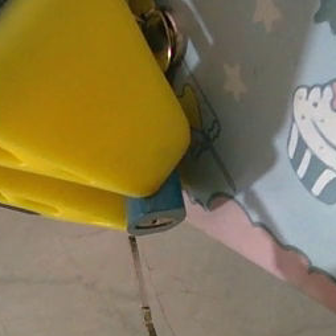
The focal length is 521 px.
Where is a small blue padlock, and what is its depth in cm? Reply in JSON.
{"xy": [160, 209], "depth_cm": 9.6}
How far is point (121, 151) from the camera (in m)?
0.086
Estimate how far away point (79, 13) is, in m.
0.077
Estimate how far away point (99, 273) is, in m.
0.242
